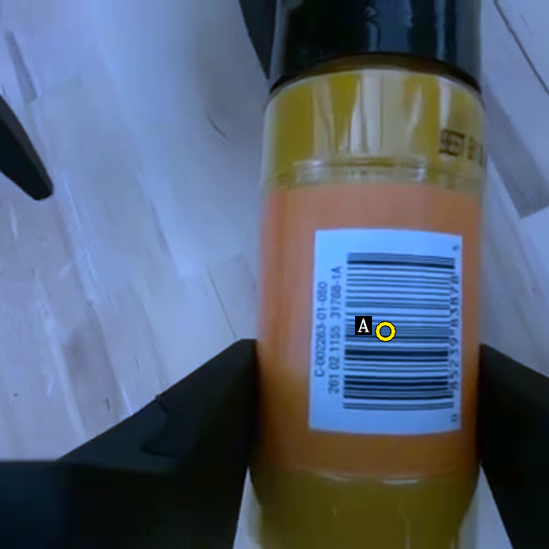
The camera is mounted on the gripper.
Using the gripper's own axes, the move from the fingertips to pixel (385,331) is 0.1 centimetres right, 1.9 centimetres up and 2.3 centimetres back.
